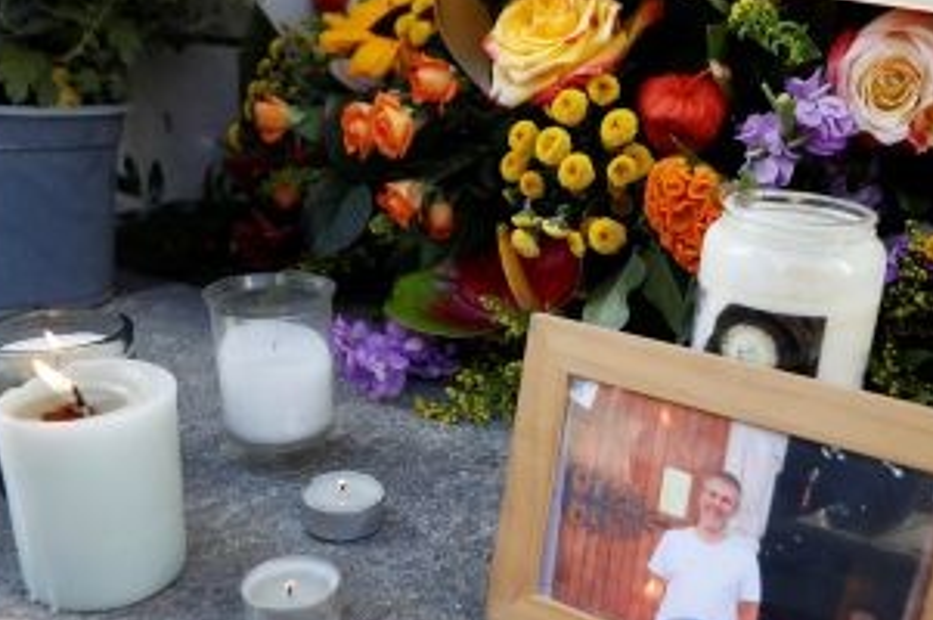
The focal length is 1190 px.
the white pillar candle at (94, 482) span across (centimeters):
6.8
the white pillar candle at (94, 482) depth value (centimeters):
46.2
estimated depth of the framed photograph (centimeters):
41.5
